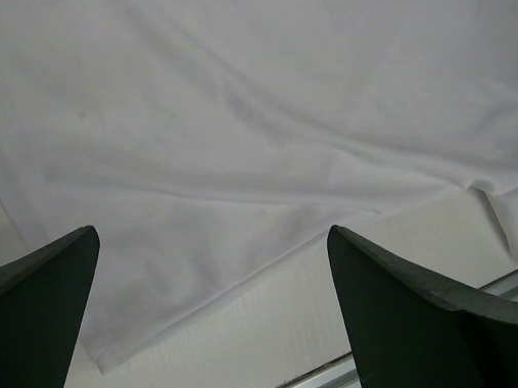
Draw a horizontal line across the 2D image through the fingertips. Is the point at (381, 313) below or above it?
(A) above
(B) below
B
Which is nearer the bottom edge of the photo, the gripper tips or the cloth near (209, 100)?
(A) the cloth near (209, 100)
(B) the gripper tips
B
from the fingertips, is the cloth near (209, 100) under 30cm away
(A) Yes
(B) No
A
